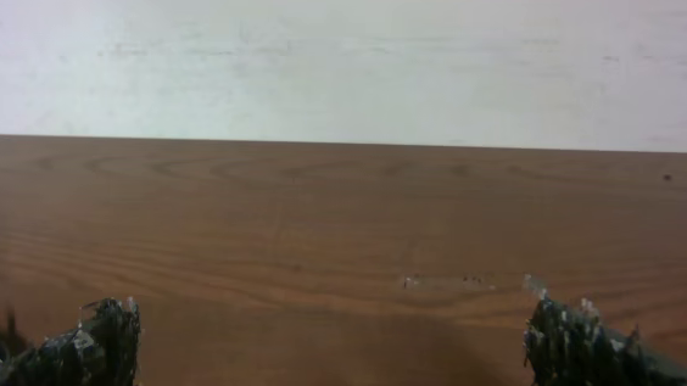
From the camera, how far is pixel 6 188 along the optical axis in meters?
0.510

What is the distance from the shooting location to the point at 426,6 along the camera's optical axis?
1.730 feet

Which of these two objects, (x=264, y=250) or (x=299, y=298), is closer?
(x=299, y=298)

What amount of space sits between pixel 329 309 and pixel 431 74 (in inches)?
15.04

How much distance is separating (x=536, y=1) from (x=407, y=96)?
0.197 meters

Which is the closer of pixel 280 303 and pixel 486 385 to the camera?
pixel 486 385

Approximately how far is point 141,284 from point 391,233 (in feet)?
0.818

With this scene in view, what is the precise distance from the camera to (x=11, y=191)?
1.650ft

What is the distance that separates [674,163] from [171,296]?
0.652m

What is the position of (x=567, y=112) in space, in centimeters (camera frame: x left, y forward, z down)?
(-31.6, 57.4, -11.4)

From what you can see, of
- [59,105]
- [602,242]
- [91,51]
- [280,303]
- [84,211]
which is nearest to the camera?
[280,303]

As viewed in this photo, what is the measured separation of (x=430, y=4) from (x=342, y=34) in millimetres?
122

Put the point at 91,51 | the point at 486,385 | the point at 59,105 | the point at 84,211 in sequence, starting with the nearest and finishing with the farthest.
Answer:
the point at 486,385 → the point at 84,211 → the point at 91,51 → the point at 59,105

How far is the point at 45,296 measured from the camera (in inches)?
13.29

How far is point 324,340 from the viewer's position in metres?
0.301

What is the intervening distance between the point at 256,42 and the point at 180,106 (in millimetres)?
170

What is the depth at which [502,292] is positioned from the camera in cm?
34.5

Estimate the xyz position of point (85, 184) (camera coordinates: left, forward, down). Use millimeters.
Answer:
(352, 518, -12)

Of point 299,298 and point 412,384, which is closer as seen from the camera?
point 412,384

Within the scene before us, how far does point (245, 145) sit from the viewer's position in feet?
2.048

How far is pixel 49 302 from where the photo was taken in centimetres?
33.2

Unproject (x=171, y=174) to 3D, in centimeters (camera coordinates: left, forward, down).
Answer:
(24.2, 54.2, -2.6)

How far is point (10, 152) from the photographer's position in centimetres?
61.5
